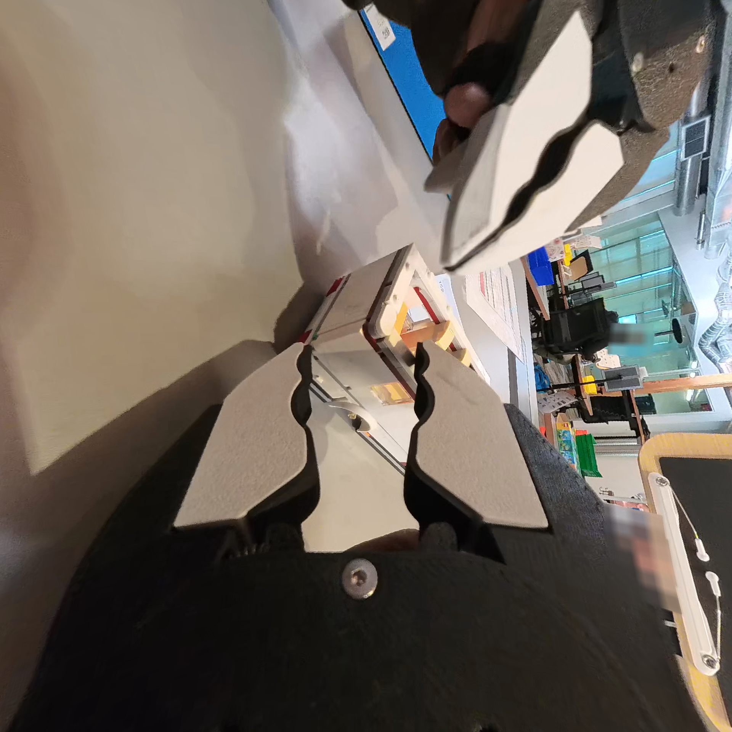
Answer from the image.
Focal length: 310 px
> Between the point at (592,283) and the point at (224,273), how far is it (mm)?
5856mm
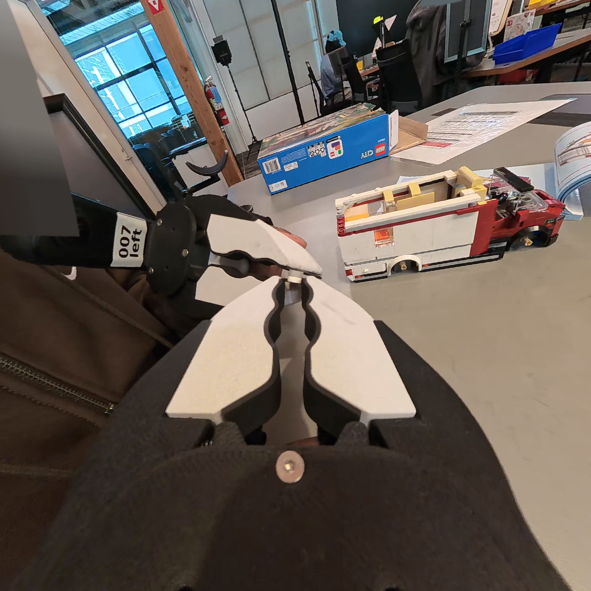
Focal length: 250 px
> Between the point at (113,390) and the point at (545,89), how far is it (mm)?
894mm
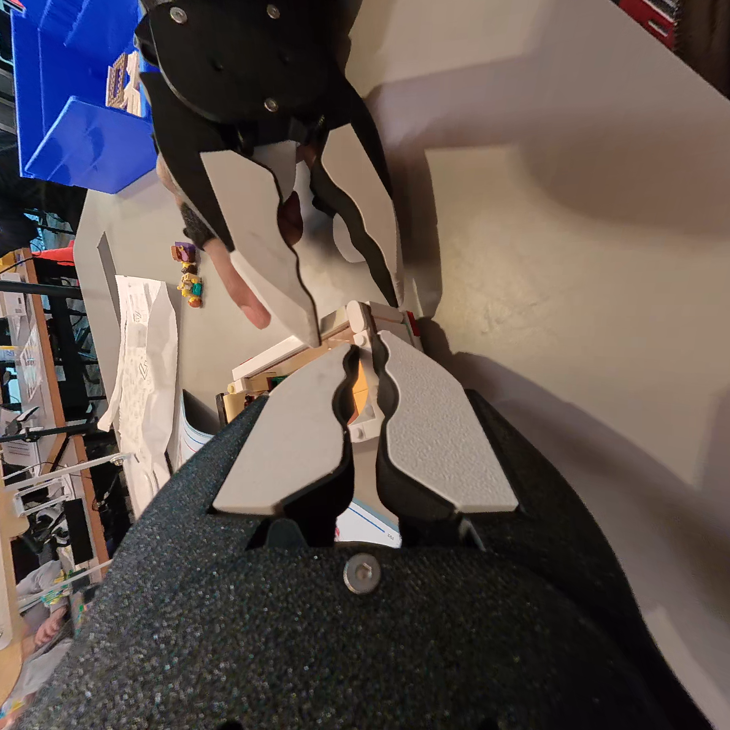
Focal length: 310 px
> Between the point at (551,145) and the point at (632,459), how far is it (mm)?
156mm
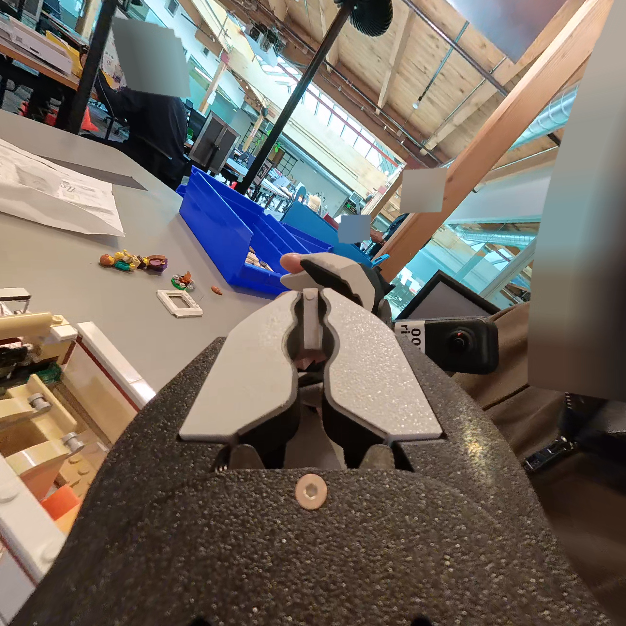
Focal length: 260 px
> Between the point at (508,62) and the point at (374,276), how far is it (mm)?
4120mm
